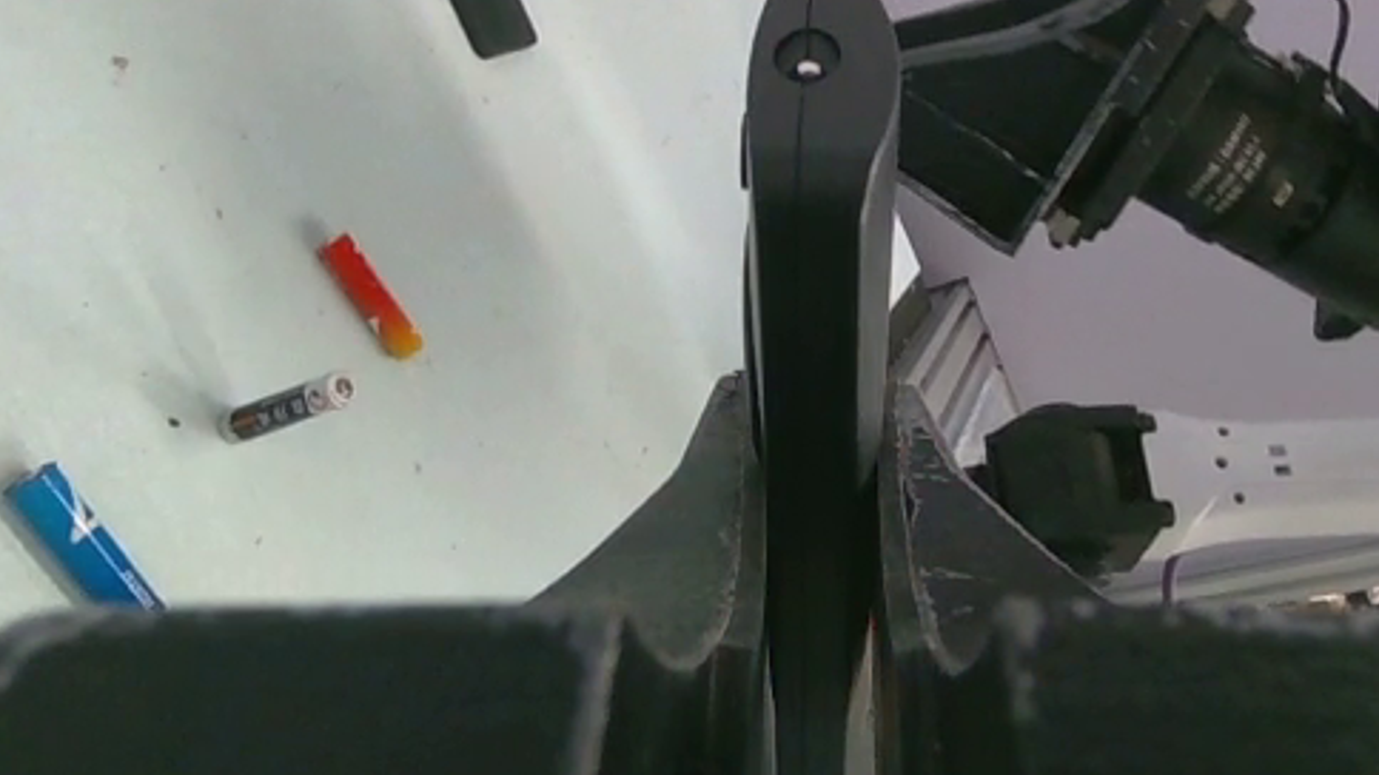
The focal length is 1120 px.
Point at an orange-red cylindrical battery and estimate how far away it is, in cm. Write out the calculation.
Location: (340, 257)
Edge pixels: (331, 243), (411, 354)
Size in the image = sqrt((411 - 331)^2 + (354 - 243)^2) = 137 px
Real size: about 4.2 cm
Distance = focal length * real size / size in the image = 1120 * 4.2 / 137 = 34.3 cm
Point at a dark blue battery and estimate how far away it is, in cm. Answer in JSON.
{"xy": [44, 500], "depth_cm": 24.1}
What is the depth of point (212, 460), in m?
0.286
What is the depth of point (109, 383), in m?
0.268
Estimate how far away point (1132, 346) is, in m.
0.869
